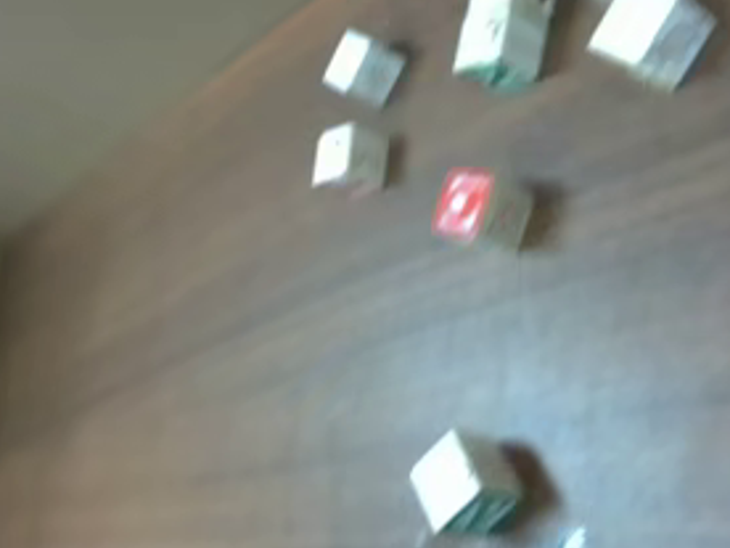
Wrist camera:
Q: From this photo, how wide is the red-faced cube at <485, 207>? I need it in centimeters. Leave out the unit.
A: 4.1
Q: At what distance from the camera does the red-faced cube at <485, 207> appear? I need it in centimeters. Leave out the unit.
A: 38.5
